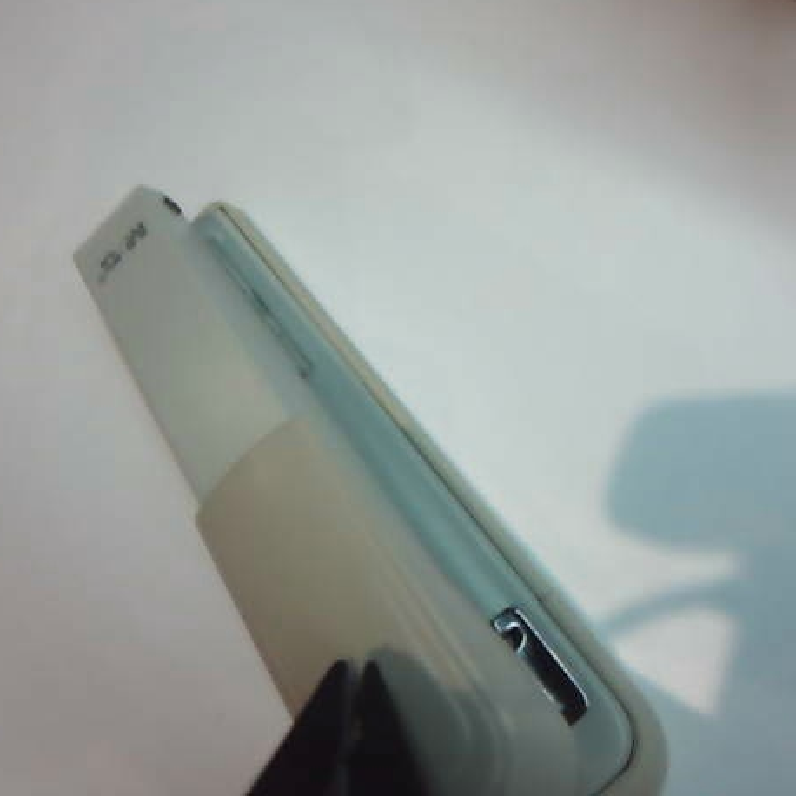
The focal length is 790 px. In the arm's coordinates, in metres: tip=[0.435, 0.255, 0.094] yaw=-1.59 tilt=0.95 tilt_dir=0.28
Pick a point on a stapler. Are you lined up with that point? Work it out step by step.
Stapler: pixel (369, 553)
Going straight down, the gripper lands at: (381, 682)
Error right in the picture ≈ -0.004 m
Error up in the picture ≈ 0.016 m
Picture right, in the arm's axes = (cos(yaw), sin(yaw)) = (cos(-1.59), sin(-1.59)) = (-0.019, -1.000)
Picture up, in the arm's axes = (-sin(yaw), cos(yaw)) = (1.000, -0.019)
Move = error right × picture right + error up × picture up = -0.004 × (-0.019, -1.000) + 0.016 × (1.000, -0.019) = (0.016, 0.004) m
New position = tip + move = (0.435, 0.255) + (0.016, 0.004) = (0.451, 0.259) m
Length of the move = √(0.016² + 0.004²) = 0.016 m
Lined up (within 0.02 m)? 0.016 < 0.02, so yes
